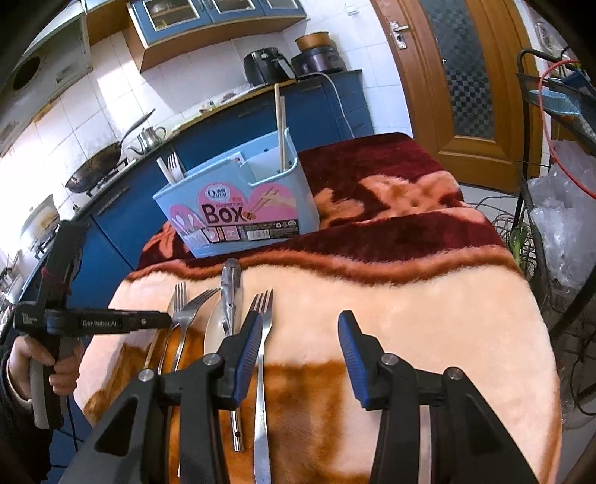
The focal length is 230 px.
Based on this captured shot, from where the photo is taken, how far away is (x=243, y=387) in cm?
7.6

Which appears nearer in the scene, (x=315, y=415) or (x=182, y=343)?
(x=315, y=415)

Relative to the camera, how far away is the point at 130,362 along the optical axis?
0.643ft

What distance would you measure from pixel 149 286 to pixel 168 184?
6.15 inches

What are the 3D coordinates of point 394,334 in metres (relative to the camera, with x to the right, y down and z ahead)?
(0.062, 0.050, 0.134)

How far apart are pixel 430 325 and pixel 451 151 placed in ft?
4.480

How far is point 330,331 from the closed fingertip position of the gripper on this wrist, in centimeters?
3.6

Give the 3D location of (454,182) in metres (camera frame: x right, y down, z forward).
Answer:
(0.197, -0.096, 0.229)

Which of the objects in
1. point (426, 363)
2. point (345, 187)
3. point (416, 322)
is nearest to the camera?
point (426, 363)

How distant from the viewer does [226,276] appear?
226 millimetres

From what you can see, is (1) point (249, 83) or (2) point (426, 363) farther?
(1) point (249, 83)

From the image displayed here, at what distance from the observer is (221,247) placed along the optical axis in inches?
10.96

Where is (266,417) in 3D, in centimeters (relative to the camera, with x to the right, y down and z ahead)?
(-2.1, 10.2, 12.0)

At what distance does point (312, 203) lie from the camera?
270 mm

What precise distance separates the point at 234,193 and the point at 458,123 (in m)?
1.334

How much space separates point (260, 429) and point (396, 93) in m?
1.591

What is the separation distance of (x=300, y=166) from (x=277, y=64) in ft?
3.839

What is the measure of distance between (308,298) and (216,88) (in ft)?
4.798

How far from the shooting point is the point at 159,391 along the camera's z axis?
0.061 meters

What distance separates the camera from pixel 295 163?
22.4 centimetres

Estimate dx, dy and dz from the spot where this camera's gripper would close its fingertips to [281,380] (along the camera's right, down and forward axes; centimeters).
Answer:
(-1.3, 4.6, 0.9)

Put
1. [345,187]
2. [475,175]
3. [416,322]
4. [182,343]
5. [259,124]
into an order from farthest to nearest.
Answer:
1. [475,175]
2. [259,124]
3. [345,187]
4. [182,343]
5. [416,322]

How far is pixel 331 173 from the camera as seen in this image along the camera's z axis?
0.343 meters

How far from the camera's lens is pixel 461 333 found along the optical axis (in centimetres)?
11.3

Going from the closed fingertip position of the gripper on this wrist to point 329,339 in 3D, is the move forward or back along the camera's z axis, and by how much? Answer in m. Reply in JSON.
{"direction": "forward", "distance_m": 0.021}

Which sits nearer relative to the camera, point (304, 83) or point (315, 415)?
point (315, 415)

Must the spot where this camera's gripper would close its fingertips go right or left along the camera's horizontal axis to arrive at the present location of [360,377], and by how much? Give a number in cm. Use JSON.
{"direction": "right", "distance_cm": 2.2}
